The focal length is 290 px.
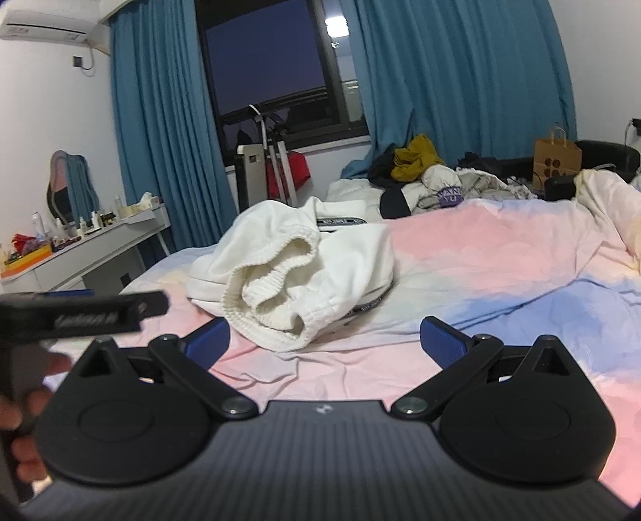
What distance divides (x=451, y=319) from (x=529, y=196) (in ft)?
4.129

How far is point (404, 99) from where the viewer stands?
4.786 feet

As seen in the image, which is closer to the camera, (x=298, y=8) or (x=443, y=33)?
(x=443, y=33)

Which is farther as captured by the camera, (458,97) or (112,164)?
(112,164)

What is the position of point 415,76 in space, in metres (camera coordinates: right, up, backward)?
(0.515, 0.971, -1.450)

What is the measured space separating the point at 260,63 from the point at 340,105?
65.7 centimetres

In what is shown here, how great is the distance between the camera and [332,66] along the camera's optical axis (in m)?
1.660

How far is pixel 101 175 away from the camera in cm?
163.6

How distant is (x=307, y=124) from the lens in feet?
6.086

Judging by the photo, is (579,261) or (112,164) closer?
(579,261)

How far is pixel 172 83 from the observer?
1.596 meters

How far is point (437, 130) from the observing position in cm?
154.0

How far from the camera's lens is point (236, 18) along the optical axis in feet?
5.324

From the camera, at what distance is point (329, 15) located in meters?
1.530

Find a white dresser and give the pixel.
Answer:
(88, 257)

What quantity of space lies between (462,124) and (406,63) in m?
0.474

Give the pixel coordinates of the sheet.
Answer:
(501,257)

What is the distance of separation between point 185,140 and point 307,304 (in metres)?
1.802

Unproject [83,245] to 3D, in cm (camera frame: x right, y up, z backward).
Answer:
(-122.6, 0.5, -113.7)
